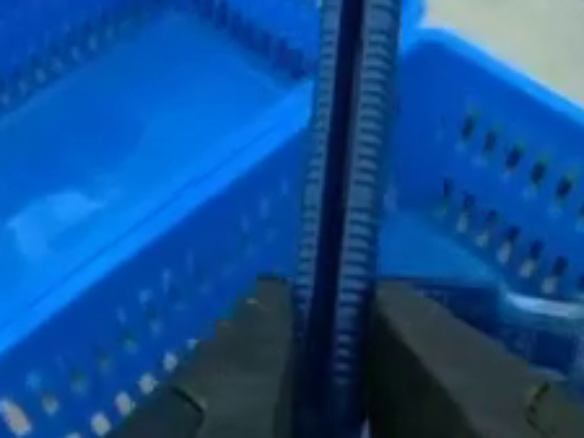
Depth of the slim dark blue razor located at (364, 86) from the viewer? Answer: 9.7 cm.
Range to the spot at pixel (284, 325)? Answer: 8.9 cm.
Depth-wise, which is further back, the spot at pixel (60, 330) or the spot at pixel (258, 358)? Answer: The spot at pixel (60, 330).
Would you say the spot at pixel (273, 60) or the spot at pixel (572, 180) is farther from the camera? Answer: The spot at pixel (273, 60).
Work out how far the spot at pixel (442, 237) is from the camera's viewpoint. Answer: 23.9 cm.
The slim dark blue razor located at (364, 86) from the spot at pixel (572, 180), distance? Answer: 12.0 cm.
